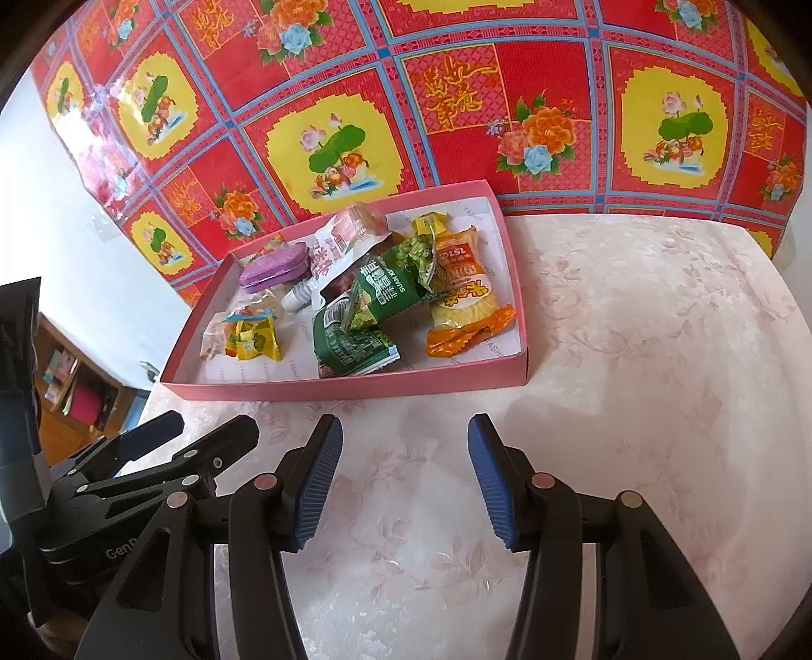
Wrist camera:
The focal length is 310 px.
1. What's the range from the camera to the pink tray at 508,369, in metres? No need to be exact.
0.14 metres
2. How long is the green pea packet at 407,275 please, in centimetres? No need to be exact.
5 centimetres
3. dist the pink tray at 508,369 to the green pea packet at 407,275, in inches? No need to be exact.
3 inches
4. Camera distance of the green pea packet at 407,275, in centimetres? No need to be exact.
15 centimetres
